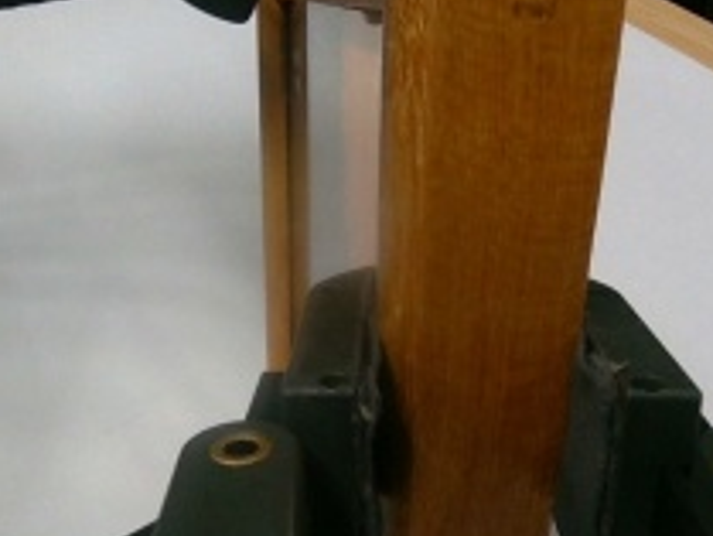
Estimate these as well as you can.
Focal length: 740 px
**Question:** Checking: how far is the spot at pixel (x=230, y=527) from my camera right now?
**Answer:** 0.060 m

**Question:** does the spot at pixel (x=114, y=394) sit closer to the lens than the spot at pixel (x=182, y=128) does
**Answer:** yes

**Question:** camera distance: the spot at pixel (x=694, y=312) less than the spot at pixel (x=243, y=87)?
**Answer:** yes

